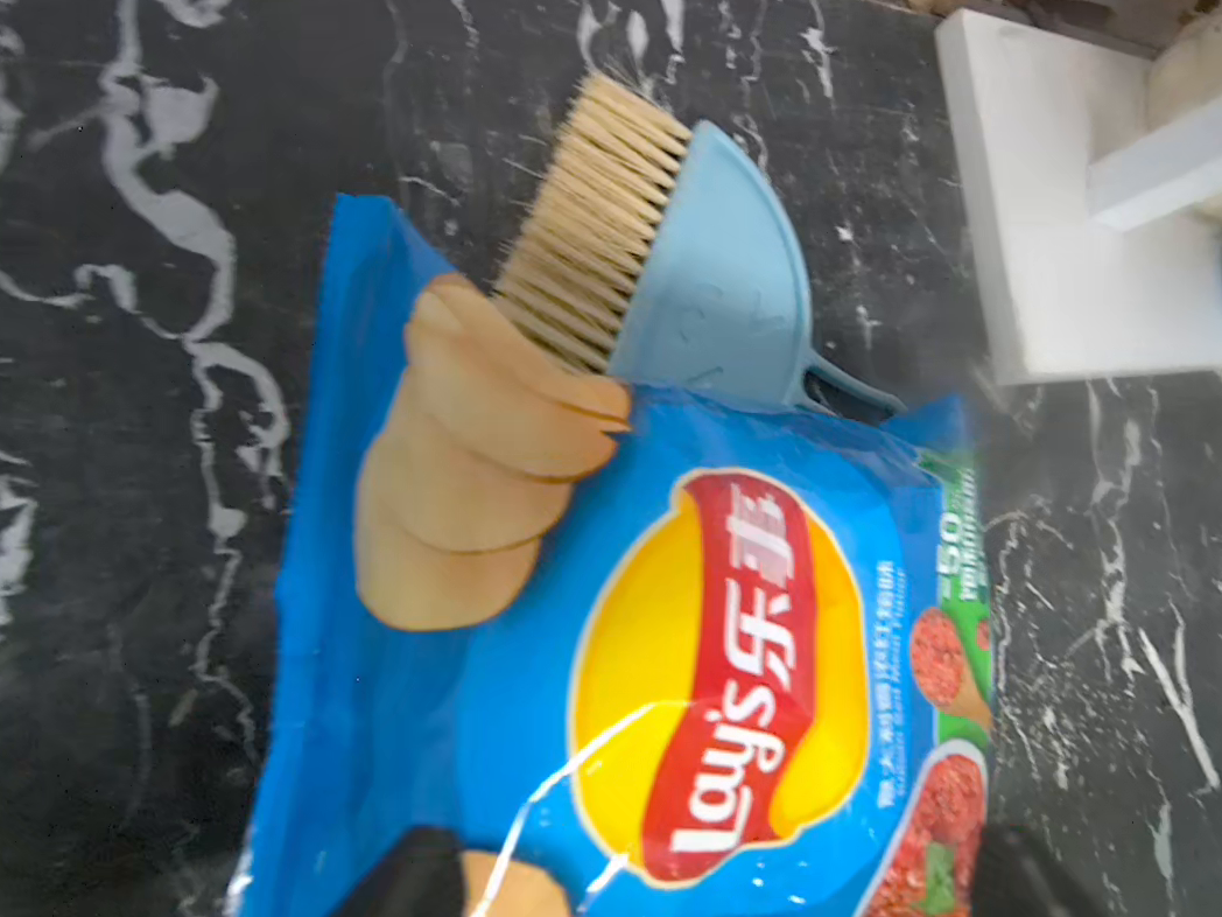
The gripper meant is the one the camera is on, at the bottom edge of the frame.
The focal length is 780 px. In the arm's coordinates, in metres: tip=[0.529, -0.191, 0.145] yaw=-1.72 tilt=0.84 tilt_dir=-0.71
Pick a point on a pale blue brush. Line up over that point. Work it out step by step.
Pale blue brush: at (720, 263)
Going straight down, the gripper lands at: (592, 793)
Error right in the picture ≈ 0.070 m
Error up in the picture ≈ 0.133 m
Picture right, in the arm's axes = (cos(yaw), sin(yaw)) = (cos(-1.72), sin(-1.72)) = (-0.149, -0.989)
Picture up, in the arm's axes = (-sin(yaw), cos(yaw)) = (0.989, -0.149)
Move = error right × picture right + error up × picture up = 0.070 × (-0.149, -0.989) + 0.133 × (0.989, -0.149) = (0.121, -0.089) m
Target = tip + move = (0.529, -0.191) + (0.121, -0.089) = (0.650, -0.280) m
Distance to move = √(0.121² + (-0.089)²) = 0.150 m
Lined up before the move (within 0.02 m)? 0.150 ≥ 0.02, so no
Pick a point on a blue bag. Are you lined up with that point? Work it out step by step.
Blue bag: at (622, 664)
Going straight down, the gripper lands at: (592, 793)
Error right in the picture ≈ 0.004 m
Error up in the picture ≈ 0.020 m
Picture right, in the arm's axes = (cos(yaw), sin(yaw)) = (cos(-1.72), sin(-1.72)) = (-0.149, -0.989)
Picture up, in the arm's axes = (-sin(yaw), cos(yaw)) = (0.989, -0.149)
Move = error right × picture right + error up × picture up = 0.004 × (-0.149, -0.989) + 0.020 × (0.989, -0.149) = (0.019, -0.007) m
Target = tip + move = (0.529, -0.191) + (0.019, -0.007) = (0.548, -0.198) m
Distance to move = √(0.019² + (-0.007)²) = 0.02025 m
Lined up (within 0.02 m)? 0.02025 ≥ 0.02, so no
